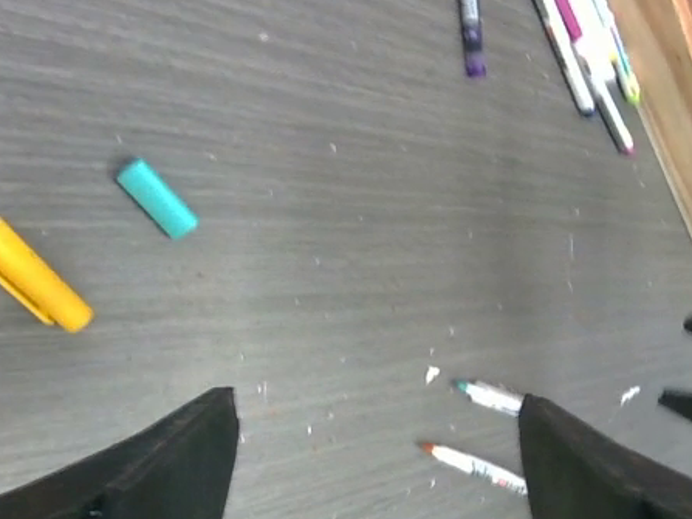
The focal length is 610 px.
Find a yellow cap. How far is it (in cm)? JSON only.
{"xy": [2, 253], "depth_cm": 18.8}
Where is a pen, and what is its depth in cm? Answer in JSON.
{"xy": [579, 98], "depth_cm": 39.7}
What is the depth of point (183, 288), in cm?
23.8
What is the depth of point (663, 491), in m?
0.085
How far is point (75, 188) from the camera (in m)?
0.209
